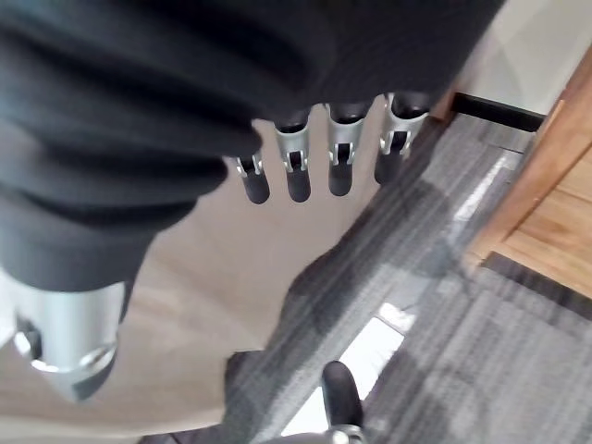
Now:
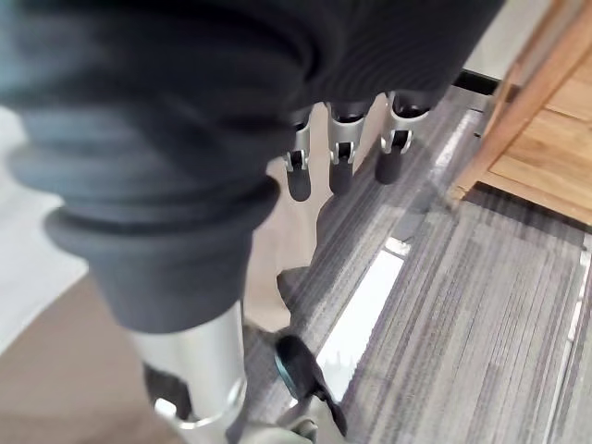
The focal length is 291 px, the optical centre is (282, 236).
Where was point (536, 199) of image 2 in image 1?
[567, 282]
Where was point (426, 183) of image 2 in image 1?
[439, 241]
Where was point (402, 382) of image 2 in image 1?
out of view
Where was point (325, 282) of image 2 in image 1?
[307, 351]
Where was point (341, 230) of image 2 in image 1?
[333, 292]
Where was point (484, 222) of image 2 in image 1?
[505, 297]
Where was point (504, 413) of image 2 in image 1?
out of view
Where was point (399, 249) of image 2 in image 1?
[395, 318]
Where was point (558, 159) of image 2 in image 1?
[586, 245]
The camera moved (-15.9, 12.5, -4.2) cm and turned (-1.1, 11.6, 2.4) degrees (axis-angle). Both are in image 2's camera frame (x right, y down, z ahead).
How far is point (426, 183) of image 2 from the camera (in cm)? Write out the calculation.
In image 1: (439, 241)
Lens distortion: small
Corrected for the turn = (439, 241) rotated by (1.1, -11.6, -2.4) degrees = (370, 230)
Disparity in x = 370 − 426 = -56 px
Pixels from centre = 370 − 282 = 88 px
Depth = (focal length × move right − pixels from centre × move ahead) ÷ disparity = (291 × (-15.9) − 88 × (-4.2)) ÷ (-56) = (-4626.9 − (-369.6)) ÷ (-56) = -4257.3 ÷ (-56) = 76.0 cm
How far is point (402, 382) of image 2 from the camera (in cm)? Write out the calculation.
In image 1: out of view, so can't triangulate
Depth by eye ≈ 57.2 cm
